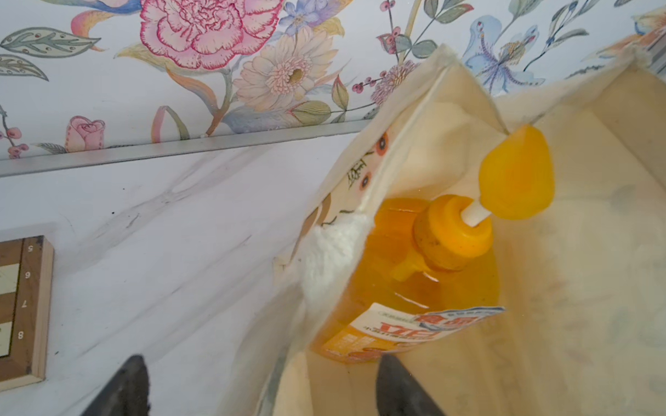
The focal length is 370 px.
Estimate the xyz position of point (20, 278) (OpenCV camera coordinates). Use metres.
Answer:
(-0.286, 0.062, 0.299)

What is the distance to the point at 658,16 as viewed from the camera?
2.175 feet

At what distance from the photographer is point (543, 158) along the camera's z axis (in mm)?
174

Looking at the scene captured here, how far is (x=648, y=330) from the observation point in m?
0.219

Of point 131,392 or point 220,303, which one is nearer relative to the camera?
point 131,392

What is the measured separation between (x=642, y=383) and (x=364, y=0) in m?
0.384

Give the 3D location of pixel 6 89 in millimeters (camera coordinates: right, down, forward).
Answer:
(-347, -117, 326)

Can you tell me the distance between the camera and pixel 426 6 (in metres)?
0.472

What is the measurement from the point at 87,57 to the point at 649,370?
47.8 centimetres

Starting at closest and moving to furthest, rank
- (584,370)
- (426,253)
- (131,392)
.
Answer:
(131,392) → (426,253) → (584,370)

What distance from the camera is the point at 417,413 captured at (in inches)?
3.22

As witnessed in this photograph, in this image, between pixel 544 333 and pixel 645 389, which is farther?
pixel 544 333

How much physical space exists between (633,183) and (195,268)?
0.348 m

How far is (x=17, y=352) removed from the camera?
0.276 m

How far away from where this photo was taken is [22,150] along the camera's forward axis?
0.393m

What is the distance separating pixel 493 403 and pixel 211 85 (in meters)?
0.398

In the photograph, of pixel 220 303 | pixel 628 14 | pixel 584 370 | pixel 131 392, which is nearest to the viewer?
pixel 131 392

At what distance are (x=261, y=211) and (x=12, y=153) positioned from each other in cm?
32.1

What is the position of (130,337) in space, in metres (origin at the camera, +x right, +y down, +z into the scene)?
(-0.194, 0.116, 0.335)

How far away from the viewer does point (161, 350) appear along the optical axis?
340mm

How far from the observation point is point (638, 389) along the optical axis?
8.87 inches

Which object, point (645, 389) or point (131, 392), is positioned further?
point (645, 389)
